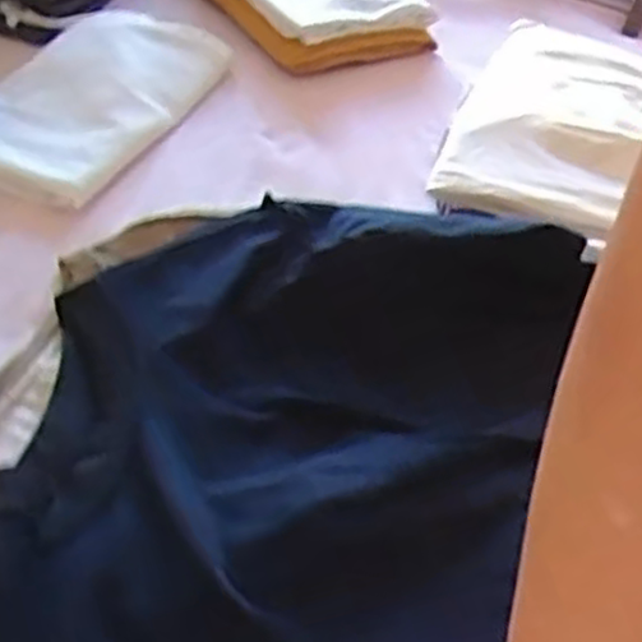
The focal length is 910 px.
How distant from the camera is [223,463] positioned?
1.535ft

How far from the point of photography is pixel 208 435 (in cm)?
48.3

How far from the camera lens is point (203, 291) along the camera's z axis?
564 millimetres

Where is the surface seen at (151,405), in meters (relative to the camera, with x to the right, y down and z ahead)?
(-0.094, 0.046, 0.501)

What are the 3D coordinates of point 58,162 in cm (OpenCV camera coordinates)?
(-18.7, -11.3, 64.5)

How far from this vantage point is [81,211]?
621 mm

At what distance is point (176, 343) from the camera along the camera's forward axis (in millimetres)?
534

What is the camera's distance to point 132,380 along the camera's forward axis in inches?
20.16

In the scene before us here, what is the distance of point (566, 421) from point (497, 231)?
0.900ft

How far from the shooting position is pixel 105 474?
463mm

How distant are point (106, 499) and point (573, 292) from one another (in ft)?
0.959

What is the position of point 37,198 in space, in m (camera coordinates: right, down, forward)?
(-0.197, -0.085, 0.628)

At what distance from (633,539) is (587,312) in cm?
7.3

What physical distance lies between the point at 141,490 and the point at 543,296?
0.846 feet

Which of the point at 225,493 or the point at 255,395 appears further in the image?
the point at 255,395

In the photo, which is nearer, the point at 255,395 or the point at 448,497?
the point at 448,497

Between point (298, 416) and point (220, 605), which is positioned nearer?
point (220, 605)

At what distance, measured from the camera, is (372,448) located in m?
0.479

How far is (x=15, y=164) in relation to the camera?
0.638 metres

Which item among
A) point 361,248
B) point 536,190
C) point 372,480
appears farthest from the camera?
point 536,190

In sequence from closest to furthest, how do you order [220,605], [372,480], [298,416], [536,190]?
[220,605], [372,480], [298,416], [536,190]

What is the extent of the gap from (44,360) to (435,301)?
0.231 metres

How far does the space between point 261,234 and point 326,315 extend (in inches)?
3.09
